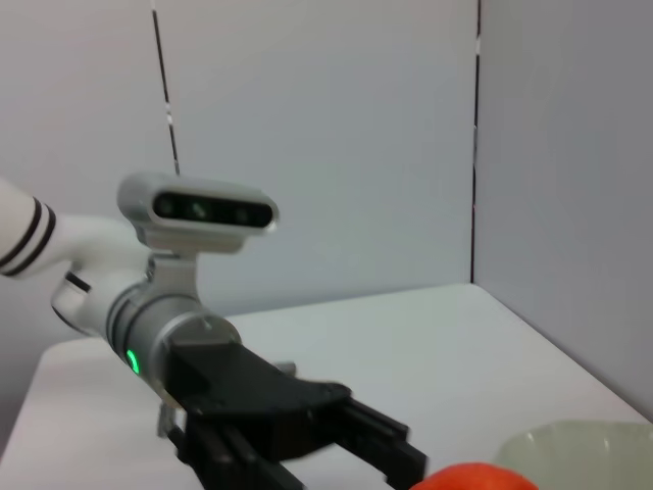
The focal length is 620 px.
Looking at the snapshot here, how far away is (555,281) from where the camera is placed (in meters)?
0.72

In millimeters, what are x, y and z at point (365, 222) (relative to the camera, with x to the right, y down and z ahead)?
(45, -34, 862)

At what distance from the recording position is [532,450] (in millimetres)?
478

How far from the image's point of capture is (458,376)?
0.68 meters

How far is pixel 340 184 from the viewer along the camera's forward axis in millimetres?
837

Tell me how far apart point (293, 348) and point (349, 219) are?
0.670ft

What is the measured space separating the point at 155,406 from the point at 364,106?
44.7cm

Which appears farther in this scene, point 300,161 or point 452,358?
point 300,161

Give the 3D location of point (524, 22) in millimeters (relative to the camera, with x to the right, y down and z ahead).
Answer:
(221, -258, 720)

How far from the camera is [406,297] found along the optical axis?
2.884ft

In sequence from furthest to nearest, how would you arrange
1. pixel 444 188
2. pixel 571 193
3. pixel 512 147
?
pixel 444 188 → pixel 512 147 → pixel 571 193

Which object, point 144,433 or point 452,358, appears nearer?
point 144,433

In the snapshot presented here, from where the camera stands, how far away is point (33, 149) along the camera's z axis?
2.418 feet

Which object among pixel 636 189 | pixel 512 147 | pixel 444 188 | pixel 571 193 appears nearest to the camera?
pixel 636 189

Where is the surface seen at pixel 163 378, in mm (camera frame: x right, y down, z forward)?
(-97, 75, 354)

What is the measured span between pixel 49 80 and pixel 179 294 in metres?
0.45

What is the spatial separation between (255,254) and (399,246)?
0.676ft

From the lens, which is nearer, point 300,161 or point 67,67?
point 67,67

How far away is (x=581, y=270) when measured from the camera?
2.218ft

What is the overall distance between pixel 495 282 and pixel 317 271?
247 millimetres

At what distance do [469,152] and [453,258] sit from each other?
0.16 meters

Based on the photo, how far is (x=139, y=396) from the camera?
66.9 centimetres

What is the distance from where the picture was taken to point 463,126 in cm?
84.8
